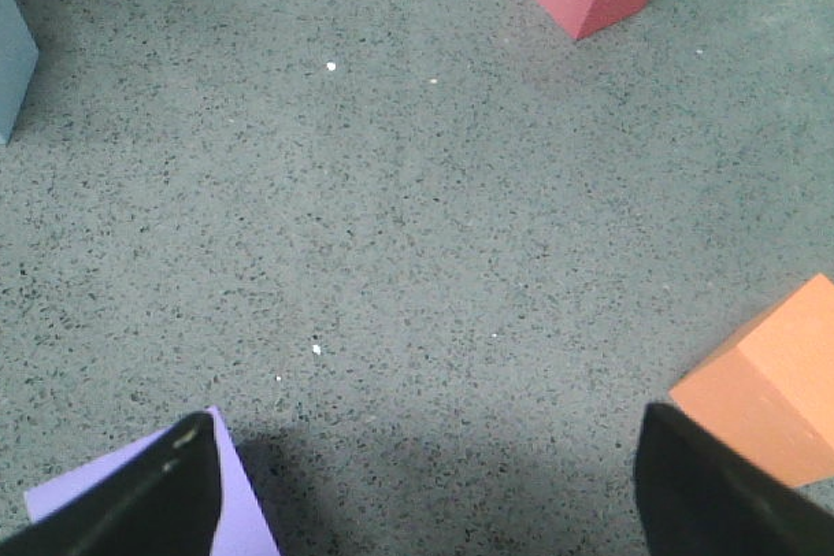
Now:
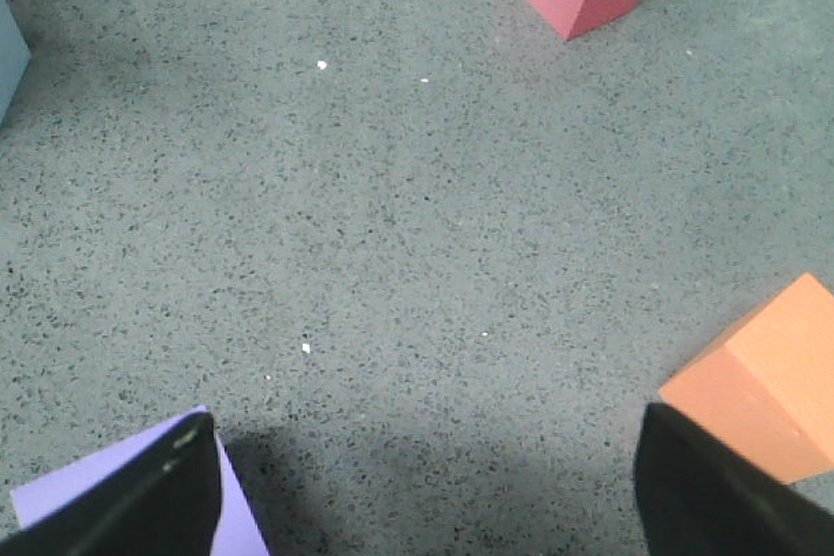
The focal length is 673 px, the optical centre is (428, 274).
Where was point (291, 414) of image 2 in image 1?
[301, 415]
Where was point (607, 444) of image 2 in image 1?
[618, 446]
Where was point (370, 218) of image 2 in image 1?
[379, 219]
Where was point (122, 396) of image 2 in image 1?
[134, 397]
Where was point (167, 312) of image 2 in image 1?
[178, 314]
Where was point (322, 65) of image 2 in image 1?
[331, 66]
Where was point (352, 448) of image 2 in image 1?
[363, 449]
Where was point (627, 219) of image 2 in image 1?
[638, 220]
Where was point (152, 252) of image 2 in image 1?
[163, 254]
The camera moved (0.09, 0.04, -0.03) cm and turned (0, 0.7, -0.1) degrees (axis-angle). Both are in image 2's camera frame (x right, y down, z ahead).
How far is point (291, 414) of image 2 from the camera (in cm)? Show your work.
In image 1: (301, 415)
Lens distortion: small
With the camera's turn undone = (301, 415) rotated by (0, -0.7, 0.1) degrees = (292, 415)
Shift in x = 292 - 291 = 1 px, too small to triangulate
Estimated depth ≈ 28.9 cm
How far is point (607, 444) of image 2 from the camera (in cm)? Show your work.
In image 1: (618, 446)
Lens distortion: small
With the camera's turn undone = (618, 446) rotated by (0, -0.7, 0.1) degrees = (609, 446)
Shift in x = 609 - 607 = 2 px, too small to triangulate
Estimated depth ≈ 30.7 cm
